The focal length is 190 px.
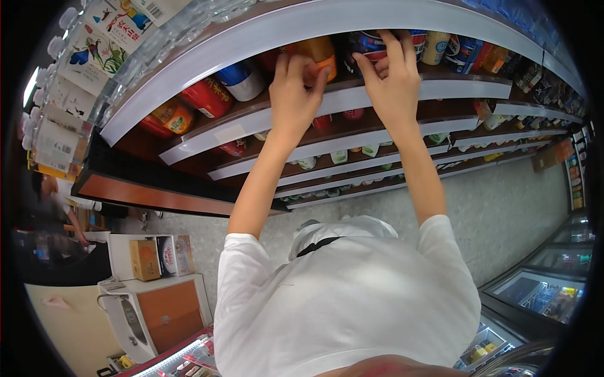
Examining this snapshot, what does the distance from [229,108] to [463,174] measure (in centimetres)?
153.4

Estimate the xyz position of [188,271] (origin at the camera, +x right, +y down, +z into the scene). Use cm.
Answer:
(-105.8, 77.8, 142.8)

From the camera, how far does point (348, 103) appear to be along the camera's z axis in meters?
0.31

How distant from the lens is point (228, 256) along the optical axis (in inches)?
11.67

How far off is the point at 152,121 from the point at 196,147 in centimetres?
12.1

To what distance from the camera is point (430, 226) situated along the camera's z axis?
288mm

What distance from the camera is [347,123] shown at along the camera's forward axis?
480mm

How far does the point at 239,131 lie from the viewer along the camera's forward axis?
343 mm

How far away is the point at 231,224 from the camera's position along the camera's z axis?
1.087ft

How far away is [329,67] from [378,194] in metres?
1.26

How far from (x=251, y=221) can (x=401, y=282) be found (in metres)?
0.26

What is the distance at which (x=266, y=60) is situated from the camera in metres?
0.28

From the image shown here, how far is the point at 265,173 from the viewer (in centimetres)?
29.0

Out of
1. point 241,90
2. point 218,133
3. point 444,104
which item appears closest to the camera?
point 241,90

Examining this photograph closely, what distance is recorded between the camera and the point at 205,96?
27.3cm

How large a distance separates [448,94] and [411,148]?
18.7 centimetres

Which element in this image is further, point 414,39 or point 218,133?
point 218,133

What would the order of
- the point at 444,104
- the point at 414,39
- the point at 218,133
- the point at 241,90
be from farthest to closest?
1. the point at 444,104
2. the point at 218,133
3. the point at 241,90
4. the point at 414,39

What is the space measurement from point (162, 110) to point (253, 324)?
0.39m

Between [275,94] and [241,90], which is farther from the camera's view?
[241,90]

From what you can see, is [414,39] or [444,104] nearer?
[414,39]

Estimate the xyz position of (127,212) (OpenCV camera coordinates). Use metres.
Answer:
(-1.949, 0.289, 1.454)

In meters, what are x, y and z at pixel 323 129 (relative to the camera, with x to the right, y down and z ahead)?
(0.052, -0.151, 0.501)
